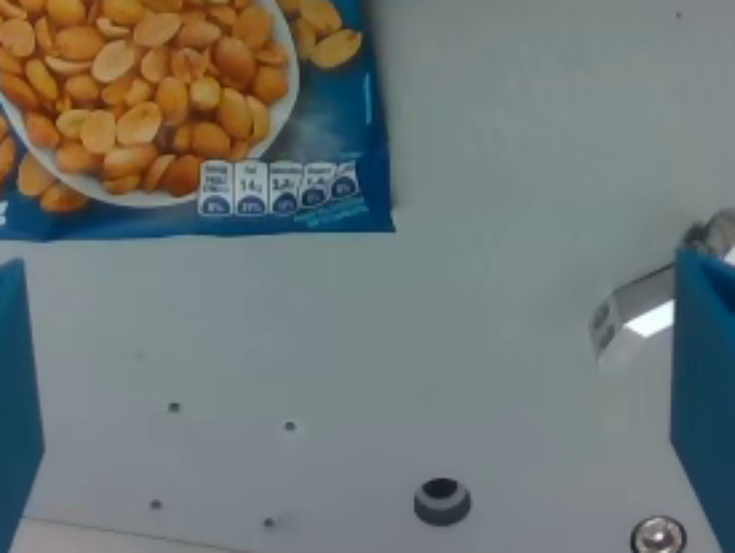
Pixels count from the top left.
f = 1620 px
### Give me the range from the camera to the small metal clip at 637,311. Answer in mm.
478 mm

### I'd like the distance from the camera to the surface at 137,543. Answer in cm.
53.0 cm

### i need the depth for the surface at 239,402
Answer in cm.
50.7 cm

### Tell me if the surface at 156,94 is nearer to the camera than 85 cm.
Yes

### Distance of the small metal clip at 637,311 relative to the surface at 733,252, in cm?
3.3 cm

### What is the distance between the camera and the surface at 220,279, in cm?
48.6 cm

